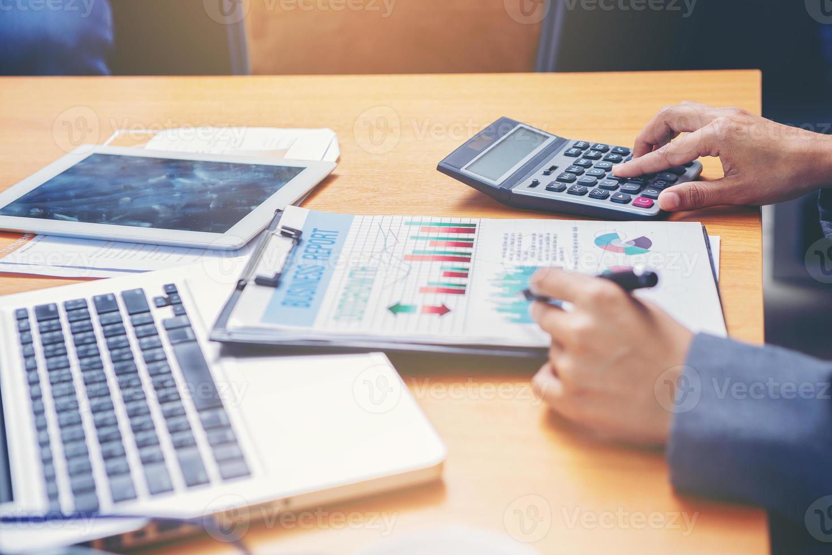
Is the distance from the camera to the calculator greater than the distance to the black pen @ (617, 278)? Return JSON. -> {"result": true}
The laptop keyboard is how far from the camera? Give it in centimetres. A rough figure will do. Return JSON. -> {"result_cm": 52}
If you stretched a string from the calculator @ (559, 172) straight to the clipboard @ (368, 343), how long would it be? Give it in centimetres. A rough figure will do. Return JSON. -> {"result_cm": 28}
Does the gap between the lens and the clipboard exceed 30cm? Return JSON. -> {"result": true}
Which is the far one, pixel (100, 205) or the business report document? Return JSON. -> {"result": "pixel (100, 205)"}
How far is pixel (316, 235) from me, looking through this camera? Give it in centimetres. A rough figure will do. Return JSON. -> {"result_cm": 67}
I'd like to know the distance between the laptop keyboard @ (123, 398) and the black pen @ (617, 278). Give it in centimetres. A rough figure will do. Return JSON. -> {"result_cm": 27}
